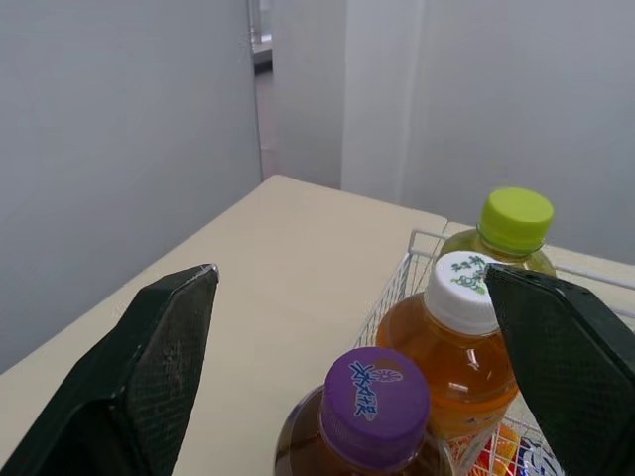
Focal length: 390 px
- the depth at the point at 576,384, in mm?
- Approximately 68 millimetres.
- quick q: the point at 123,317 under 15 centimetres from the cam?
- Yes
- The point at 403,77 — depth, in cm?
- 101.0 centimetres from the camera.
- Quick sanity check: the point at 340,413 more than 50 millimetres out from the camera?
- Yes
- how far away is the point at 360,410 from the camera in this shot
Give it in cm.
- The point at 360,410 sits about 10.2 centimetres away.
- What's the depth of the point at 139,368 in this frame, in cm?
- 6.0 centimetres or so.
